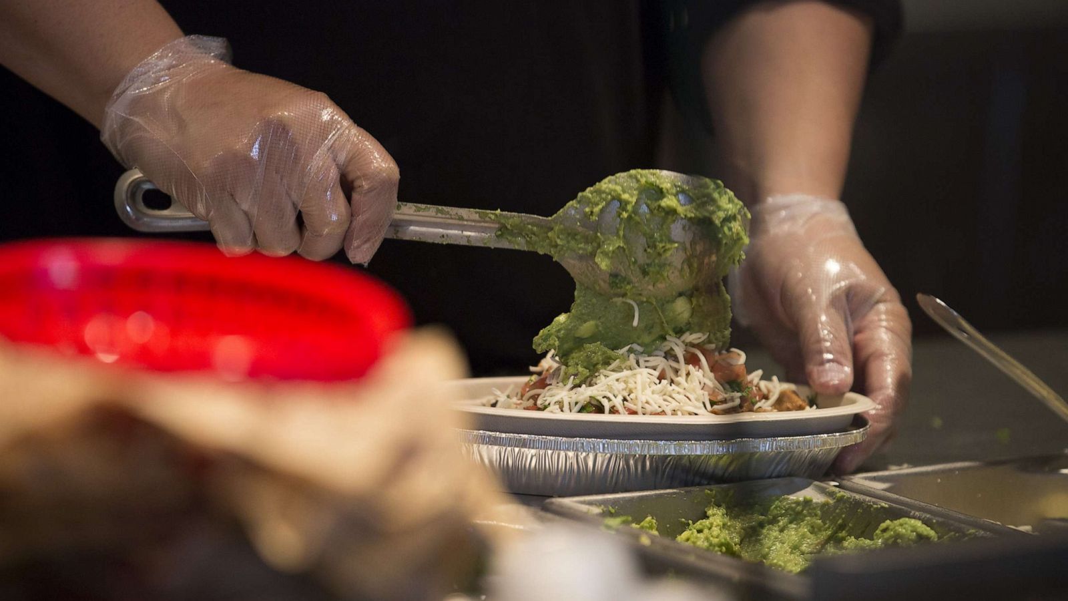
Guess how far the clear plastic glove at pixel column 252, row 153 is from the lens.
75.0 centimetres
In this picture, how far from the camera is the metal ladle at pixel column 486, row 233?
61.5 centimetres
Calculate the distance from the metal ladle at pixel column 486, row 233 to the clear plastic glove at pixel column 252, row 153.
19.7 centimetres
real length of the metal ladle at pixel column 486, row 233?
28.0 centimetres
